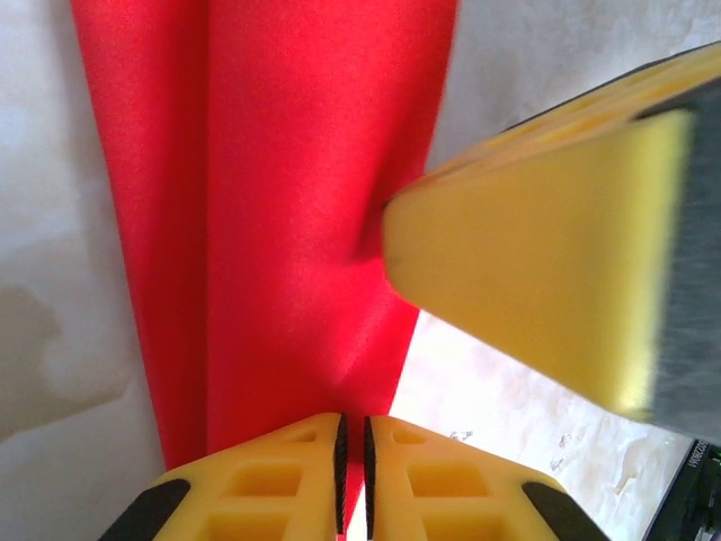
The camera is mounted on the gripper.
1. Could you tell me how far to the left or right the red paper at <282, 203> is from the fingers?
left: 13 millimetres
